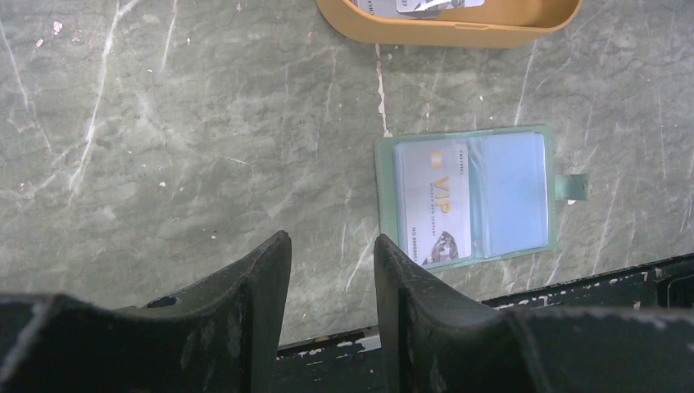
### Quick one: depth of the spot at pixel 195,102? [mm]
219 millimeters

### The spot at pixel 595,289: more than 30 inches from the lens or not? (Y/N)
N

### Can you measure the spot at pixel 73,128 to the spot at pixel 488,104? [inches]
11.1 inches

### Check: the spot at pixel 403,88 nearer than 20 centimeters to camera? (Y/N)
N

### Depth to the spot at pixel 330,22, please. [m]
0.231 meters

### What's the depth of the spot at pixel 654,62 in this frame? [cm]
32.9 centimeters

